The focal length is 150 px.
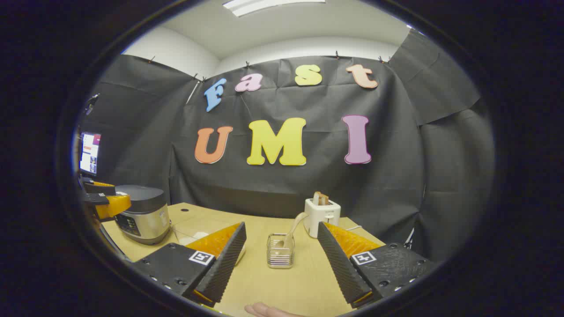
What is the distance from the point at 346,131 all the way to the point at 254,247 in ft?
2.509

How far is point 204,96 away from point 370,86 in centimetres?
140.1

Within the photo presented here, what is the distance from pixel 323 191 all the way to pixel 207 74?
1942mm

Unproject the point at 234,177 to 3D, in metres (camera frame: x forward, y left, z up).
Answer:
(0.860, 0.278, -0.040)

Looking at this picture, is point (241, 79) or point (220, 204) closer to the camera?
point (220, 204)

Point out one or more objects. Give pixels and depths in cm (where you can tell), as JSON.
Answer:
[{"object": "rice cooker", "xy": [143, 213]}, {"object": "white toaster", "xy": [323, 213], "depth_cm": 51.0}, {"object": "wooden spoon", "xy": [296, 221]}, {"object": "wire chopstick holder", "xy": [280, 251]}]

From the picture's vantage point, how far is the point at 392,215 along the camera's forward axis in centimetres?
60.4

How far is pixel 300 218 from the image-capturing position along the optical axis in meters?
0.412

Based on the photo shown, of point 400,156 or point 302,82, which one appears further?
point 302,82

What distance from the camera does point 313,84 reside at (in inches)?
31.96

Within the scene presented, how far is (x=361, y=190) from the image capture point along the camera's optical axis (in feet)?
2.284

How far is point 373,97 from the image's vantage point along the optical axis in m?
0.658

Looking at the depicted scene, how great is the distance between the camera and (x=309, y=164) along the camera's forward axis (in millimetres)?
763

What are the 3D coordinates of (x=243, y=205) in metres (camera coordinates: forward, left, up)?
(0.836, 0.221, -0.230)

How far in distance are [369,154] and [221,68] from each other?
181.3cm

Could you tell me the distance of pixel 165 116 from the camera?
908 mm

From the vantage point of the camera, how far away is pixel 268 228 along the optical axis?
63.4 cm

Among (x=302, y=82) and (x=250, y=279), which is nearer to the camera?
(x=250, y=279)
